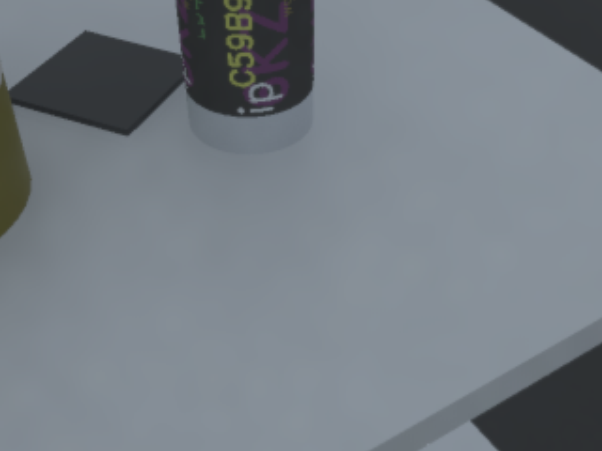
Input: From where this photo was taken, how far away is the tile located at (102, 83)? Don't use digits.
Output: Three hundred twenty-two millimetres.
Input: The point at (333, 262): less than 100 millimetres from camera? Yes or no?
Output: No.
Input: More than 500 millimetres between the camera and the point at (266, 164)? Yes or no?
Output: No.
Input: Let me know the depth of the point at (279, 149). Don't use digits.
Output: Two hundred ninety-seven millimetres.
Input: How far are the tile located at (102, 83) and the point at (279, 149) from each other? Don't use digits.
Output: Seventy-three millimetres.
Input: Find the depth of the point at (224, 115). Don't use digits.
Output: Two hundred eighty-six millimetres.
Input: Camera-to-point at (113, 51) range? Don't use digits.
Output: Three hundred thirty-nine millimetres.
